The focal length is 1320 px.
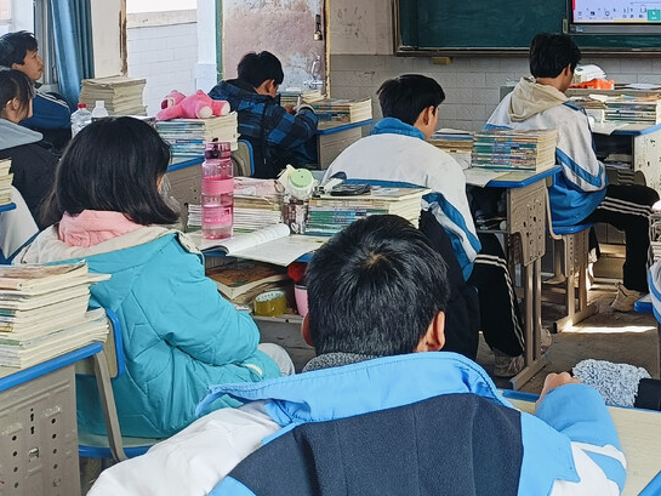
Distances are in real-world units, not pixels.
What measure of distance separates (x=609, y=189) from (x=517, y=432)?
13.8 ft

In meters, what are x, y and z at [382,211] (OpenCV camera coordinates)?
(0.15, -0.10, 3.75)

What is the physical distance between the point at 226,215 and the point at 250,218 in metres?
0.14

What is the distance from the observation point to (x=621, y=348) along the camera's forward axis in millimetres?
5120

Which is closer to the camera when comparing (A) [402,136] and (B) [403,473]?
(B) [403,473]

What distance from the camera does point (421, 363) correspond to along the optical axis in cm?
147

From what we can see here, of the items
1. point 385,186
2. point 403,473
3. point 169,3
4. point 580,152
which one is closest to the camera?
point 403,473

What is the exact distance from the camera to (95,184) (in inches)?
114

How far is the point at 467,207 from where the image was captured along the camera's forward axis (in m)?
4.21

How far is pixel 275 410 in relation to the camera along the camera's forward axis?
150 cm

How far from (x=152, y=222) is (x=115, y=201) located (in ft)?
0.31

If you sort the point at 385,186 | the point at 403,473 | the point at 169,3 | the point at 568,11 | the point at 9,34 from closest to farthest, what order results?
the point at 403,473 < the point at 385,186 < the point at 9,34 < the point at 568,11 < the point at 169,3

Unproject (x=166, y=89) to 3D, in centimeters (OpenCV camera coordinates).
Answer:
(-132, -129, 1085)

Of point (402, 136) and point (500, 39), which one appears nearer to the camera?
point (402, 136)

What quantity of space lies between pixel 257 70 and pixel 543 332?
1.82m

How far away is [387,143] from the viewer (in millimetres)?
4210

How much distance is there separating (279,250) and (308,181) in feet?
1.10

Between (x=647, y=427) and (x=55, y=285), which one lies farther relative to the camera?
(x=55, y=285)

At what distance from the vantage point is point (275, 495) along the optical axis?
140cm

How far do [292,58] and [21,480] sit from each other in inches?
243

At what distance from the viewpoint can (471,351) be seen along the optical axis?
163 inches

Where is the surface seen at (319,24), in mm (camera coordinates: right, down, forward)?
(-70, -1415, 8368)

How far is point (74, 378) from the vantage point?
275cm
